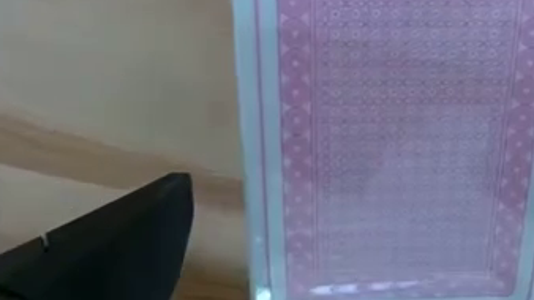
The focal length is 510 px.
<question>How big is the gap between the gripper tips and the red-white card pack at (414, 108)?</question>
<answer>23mm.</answer>
